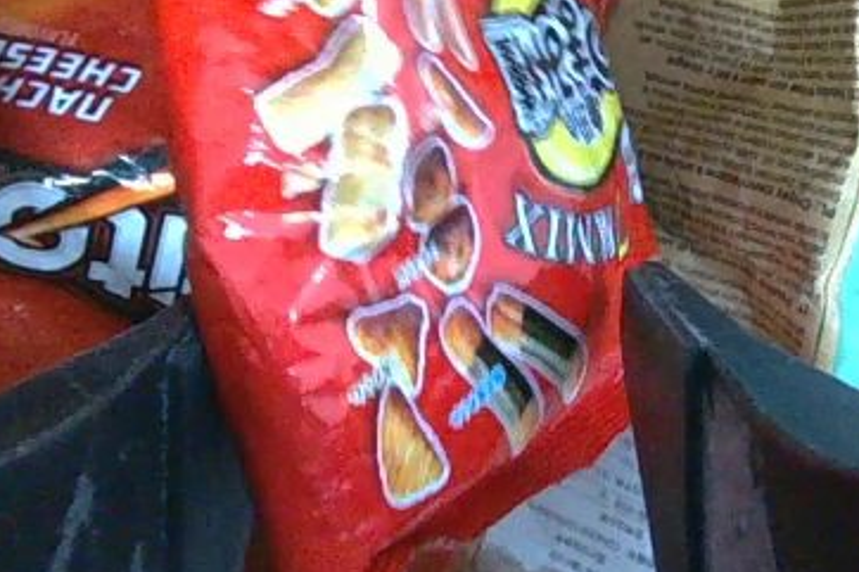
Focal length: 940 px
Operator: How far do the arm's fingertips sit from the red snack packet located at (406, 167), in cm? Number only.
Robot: 4
